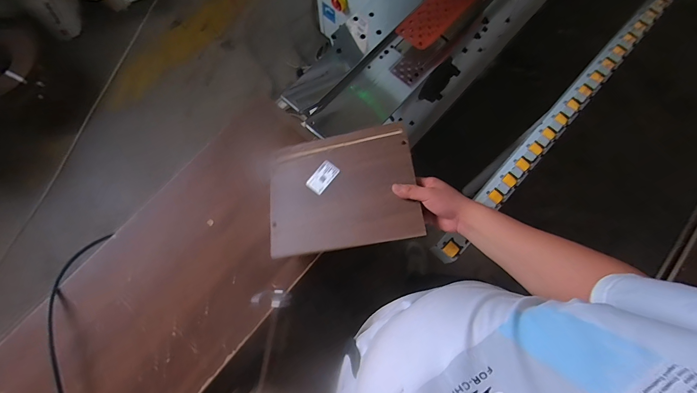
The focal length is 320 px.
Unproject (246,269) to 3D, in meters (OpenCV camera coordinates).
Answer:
(-0.204, 0.146, 0.644)

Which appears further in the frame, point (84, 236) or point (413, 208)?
point (84, 236)

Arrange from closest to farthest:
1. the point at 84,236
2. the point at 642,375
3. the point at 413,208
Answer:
the point at 642,375
the point at 413,208
the point at 84,236

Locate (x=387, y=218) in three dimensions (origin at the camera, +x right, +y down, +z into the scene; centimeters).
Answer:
(7.2, 3.9, 58.6)

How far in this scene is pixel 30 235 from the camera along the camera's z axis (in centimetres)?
146.5

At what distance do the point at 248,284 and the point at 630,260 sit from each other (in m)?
1.837

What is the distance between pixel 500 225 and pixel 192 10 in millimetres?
1847

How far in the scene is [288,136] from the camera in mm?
700

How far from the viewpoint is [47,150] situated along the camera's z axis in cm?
157.9

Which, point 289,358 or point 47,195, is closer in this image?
point 289,358

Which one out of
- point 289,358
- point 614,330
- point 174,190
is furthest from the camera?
point 289,358

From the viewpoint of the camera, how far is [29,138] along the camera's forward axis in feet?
5.110

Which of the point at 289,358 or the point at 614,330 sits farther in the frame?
the point at 289,358

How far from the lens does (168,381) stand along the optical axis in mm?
589

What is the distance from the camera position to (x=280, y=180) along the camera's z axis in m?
0.624

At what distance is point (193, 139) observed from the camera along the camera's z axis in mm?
1586

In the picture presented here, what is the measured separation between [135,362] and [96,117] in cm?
155.7

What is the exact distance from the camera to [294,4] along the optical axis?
5.334 feet

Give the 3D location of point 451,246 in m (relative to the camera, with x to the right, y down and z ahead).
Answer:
(0.209, 0.102, 0.651)

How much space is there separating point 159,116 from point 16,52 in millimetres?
627

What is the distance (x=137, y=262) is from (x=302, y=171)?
0.381 m

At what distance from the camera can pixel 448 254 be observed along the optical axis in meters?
0.652

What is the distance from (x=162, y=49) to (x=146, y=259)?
1.525m
